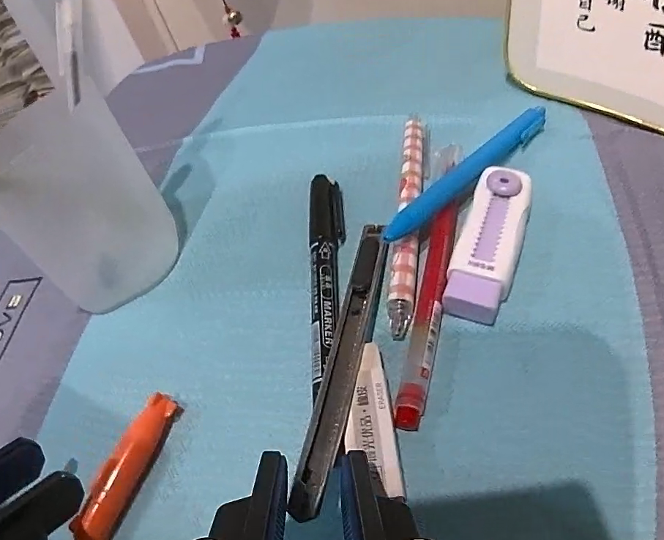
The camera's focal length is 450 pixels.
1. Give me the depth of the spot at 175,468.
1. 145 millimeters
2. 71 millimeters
1.
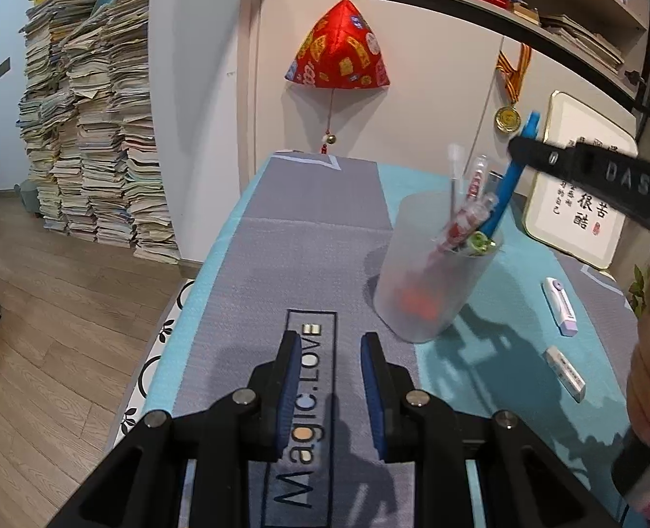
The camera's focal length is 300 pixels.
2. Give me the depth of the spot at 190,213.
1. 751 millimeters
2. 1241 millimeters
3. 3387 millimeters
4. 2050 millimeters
1.
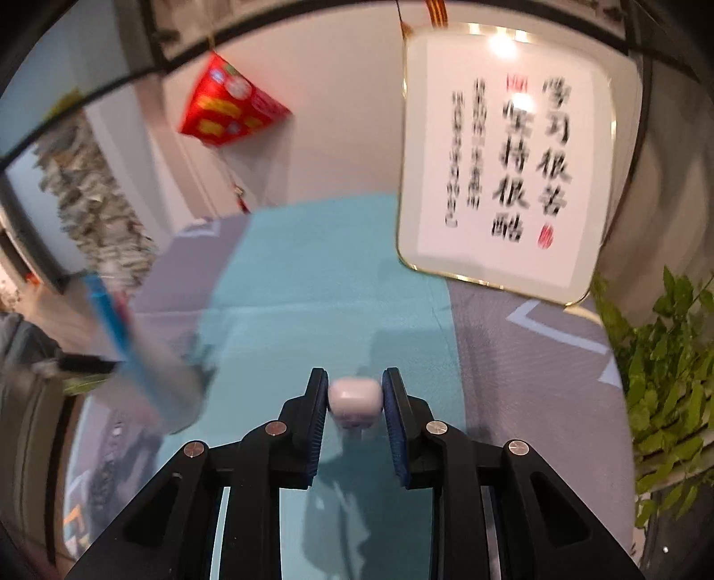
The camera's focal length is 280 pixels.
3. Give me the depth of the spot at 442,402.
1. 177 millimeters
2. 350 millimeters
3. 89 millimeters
1.
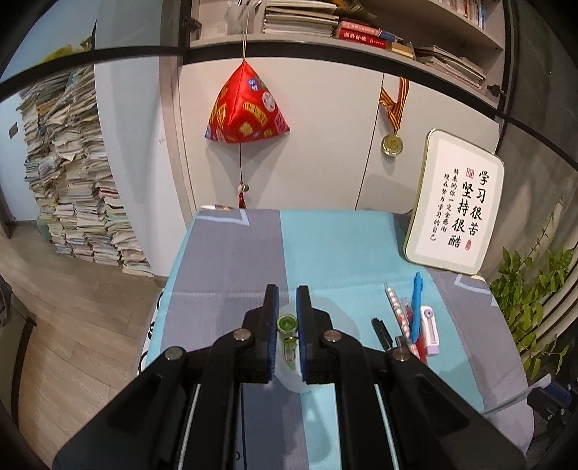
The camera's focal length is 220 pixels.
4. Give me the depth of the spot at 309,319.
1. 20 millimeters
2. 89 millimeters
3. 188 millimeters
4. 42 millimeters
2.
